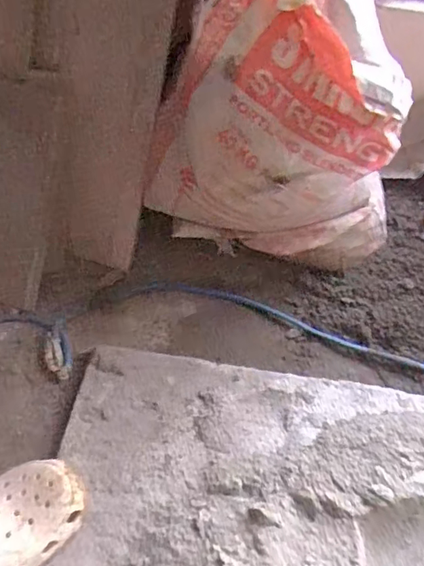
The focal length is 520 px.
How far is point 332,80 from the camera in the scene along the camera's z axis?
1.923 ft

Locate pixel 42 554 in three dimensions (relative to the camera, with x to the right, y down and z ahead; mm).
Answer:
(-182, 292, 594)

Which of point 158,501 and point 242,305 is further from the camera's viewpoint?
point 242,305

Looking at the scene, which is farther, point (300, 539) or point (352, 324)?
point (352, 324)

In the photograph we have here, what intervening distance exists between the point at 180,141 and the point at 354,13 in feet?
0.897

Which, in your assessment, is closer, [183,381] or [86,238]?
[183,381]

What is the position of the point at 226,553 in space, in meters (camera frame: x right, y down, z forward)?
(0.016, 0.290, 0.580)

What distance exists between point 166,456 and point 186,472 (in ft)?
0.105

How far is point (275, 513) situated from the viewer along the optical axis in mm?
596

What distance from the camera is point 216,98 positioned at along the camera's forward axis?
0.617m

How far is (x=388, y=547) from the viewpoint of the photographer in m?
0.610

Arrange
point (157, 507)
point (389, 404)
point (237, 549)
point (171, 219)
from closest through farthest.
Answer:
1. point (237, 549)
2. point (157, 507)
3. point (389, 404)
4. point (171, 219)

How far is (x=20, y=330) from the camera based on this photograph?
792mm

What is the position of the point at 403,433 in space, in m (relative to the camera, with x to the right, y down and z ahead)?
(0.249, 0.194, 0.674)

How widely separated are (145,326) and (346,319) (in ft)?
1.028

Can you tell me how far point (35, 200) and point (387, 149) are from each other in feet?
1.743

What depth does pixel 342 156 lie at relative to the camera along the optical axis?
0.632 m

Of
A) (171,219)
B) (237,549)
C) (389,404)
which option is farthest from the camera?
(171,219)

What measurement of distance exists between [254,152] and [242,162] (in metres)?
0.021

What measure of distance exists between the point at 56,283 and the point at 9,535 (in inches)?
14.39

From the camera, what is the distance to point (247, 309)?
82.3 cm

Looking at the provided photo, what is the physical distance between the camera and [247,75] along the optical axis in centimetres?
58.1

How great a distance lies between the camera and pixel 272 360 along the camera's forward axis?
2.602 feet
